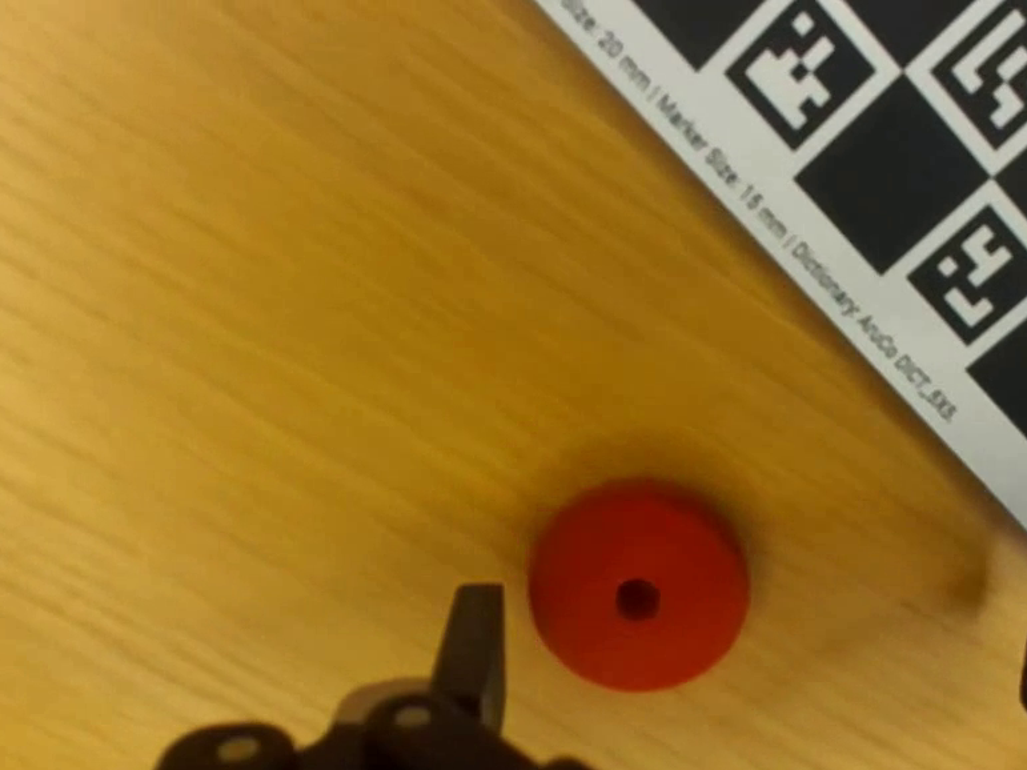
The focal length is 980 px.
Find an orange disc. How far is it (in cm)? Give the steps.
Pixel: (637, 574)
Edges: (529, 586), (747, 586)
Apparent span = 747 - 529 = 218 px
Real span ≈ 3.6 cm
Distance = focal length × real span / apparent span = 980 × 3.6 / 218 = 16.2 cm
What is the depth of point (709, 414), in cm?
16.0
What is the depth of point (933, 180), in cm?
14.0
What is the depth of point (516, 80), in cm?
14.3
